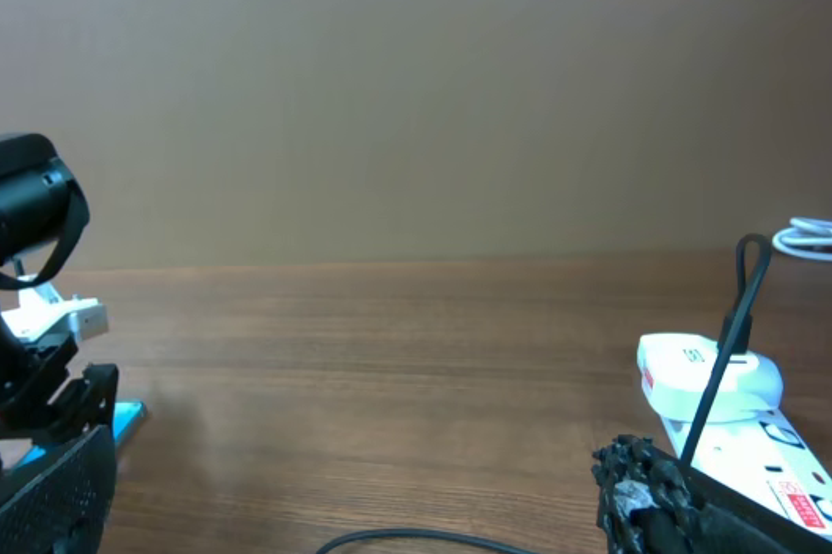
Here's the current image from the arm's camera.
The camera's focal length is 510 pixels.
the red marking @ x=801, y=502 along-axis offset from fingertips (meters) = 0.11
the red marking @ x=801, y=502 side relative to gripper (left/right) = right
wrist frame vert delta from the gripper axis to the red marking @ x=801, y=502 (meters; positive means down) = 0.14
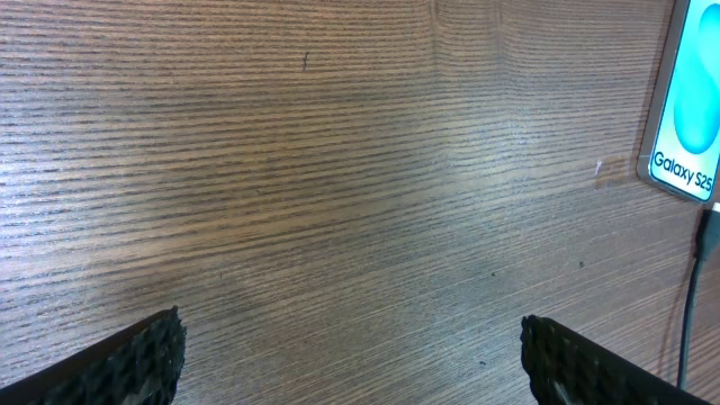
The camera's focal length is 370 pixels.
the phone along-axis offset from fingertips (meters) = 0.14
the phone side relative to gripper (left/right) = right
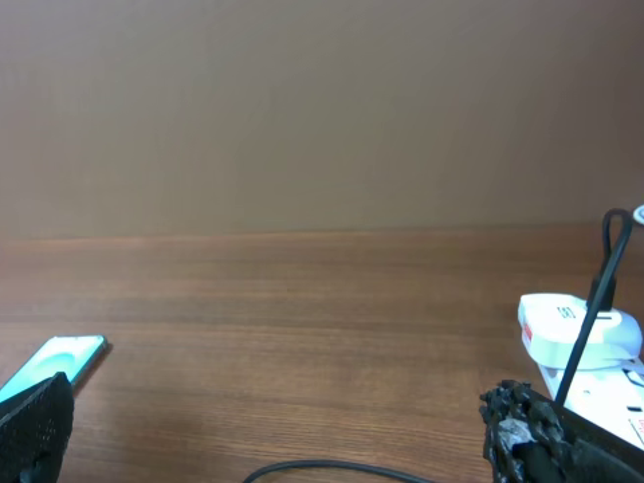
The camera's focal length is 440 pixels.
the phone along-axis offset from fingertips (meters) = 0.26
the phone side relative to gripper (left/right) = left
